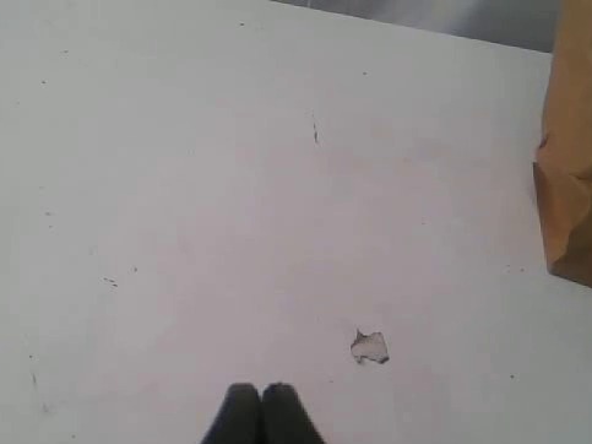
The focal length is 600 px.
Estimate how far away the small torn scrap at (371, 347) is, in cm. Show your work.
Real size ≈ 1.9 cm
Edge pixels: (351, 347), (385, 347)
Apparent size = 385 - 351 = 34 px
Distance from the camera = focal length × real size / apparent size = 600 × 1.9 / 34 = 33.5 cm
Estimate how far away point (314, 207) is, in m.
0.401
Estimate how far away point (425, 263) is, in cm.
37.9
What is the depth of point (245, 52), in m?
0.558
